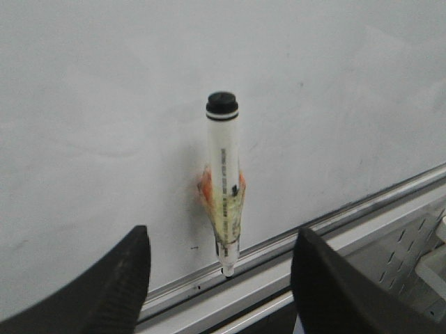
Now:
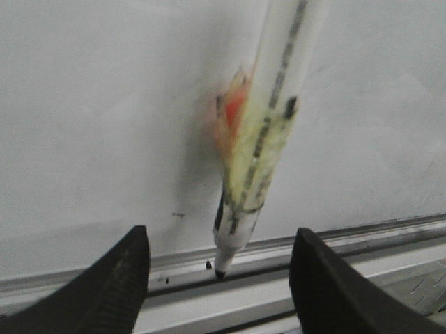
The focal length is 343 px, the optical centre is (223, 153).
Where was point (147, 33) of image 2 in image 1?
[152, 169]
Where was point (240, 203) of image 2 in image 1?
[225, 240]
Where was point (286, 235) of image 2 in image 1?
[272, 236]
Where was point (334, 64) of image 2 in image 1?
[262, 140]
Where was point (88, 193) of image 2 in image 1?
hidden
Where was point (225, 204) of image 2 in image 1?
[217, 242]
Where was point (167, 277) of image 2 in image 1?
[199, 285]
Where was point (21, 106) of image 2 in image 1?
[99, 224]
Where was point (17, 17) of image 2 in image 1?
[90, 188]
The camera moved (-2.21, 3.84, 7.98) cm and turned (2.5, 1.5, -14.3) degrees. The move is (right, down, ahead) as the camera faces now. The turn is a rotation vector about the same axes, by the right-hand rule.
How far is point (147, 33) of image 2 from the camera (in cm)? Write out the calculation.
In image 1: (152, 169)
Lens distortion: small
Without the rotation = (152, 169) rotated by (-2.5, -1.5, 14.3) degrees = (139, 165)
Shift in y = 165 - 33 = 132 px
Pixels from centre = 165 - 153 = 12 px
Depth = (focal length × move down - pixels from centre × move ahead) / shift = (343 × 3.84 - 12 × 7.98) / 132 = (1317.12 - 95.76) / 132 = 1221.36 / 132 = 9.3 cm
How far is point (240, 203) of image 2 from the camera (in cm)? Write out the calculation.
In image 1: (225, 240)
Lens distortion: small
Without the rotation = (225, 240) rotated by (-2.5, -1.5, 14.3) degrees = (192, 253)
Shift in y = 253 - 203 = 50 px
Pixels from centre = 253 - 153 = 100 px
Depth = (focal length × move down - pixels from centre × move ahead) / shift = (343 × 3.84 - 100 × 7.98) / 50 = (1317.12 - 798) / 50 = 519.12 / 50 = 10.4 cm
